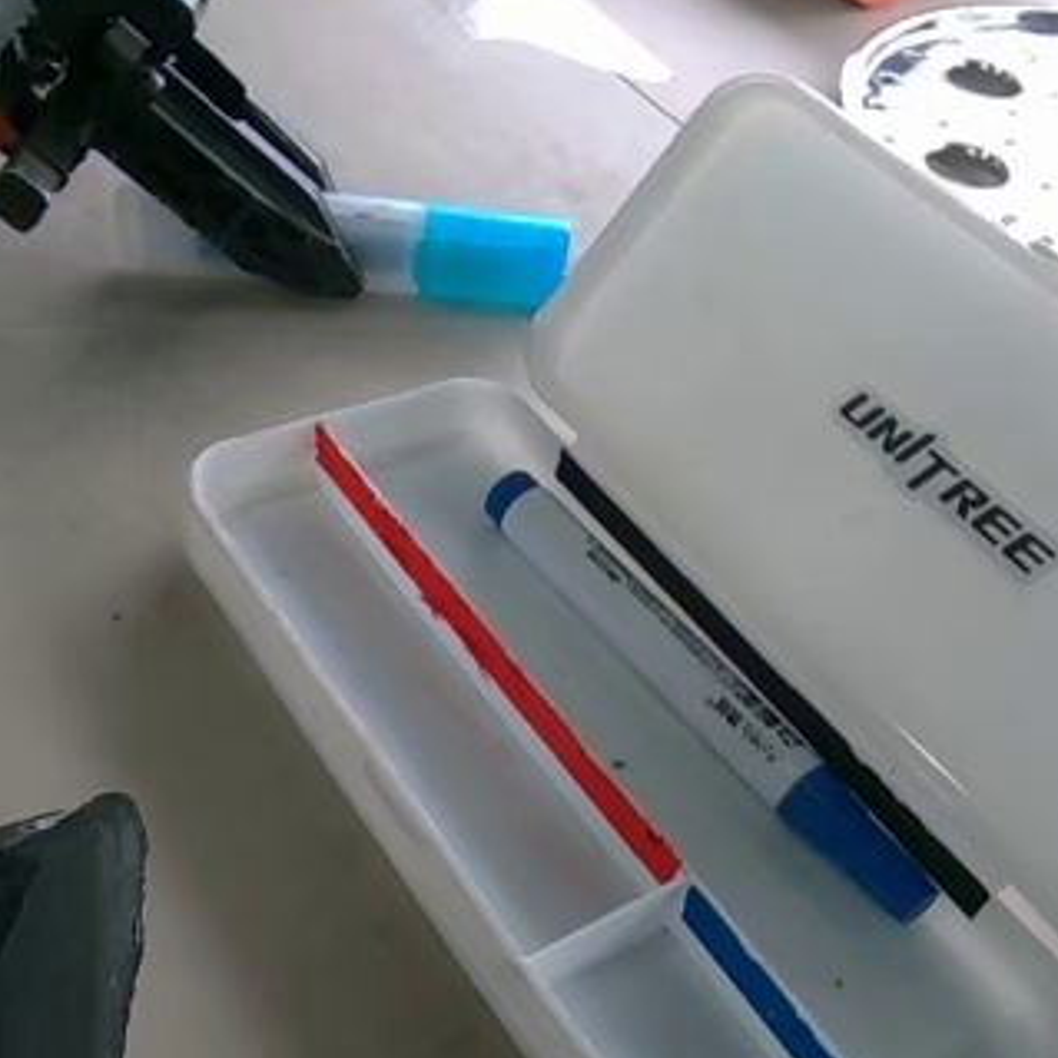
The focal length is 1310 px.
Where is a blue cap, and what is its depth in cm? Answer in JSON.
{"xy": [479, 260], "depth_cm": 33.4}
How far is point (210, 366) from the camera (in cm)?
31.7
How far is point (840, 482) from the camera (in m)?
0.261
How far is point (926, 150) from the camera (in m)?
0.429
